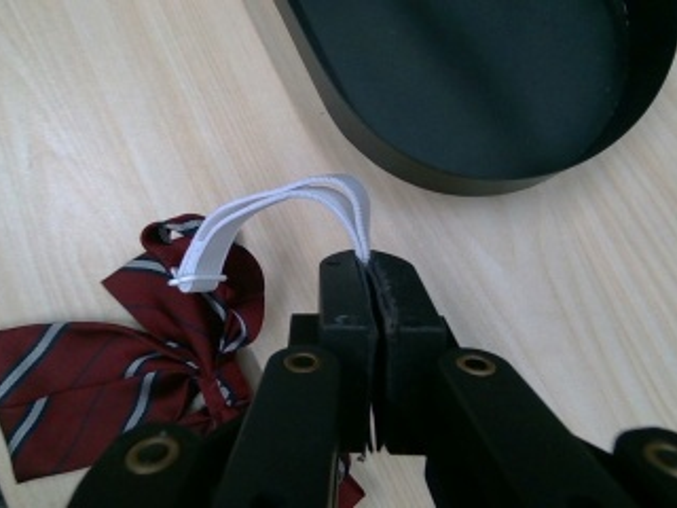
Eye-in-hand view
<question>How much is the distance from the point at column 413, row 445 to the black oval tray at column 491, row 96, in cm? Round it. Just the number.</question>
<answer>18</answer>
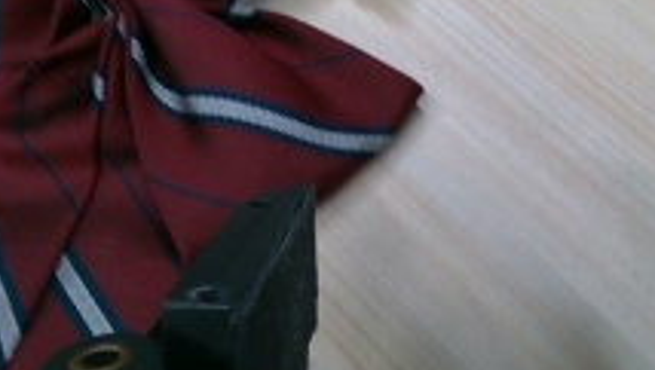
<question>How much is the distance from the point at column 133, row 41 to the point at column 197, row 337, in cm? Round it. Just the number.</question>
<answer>9</answer>
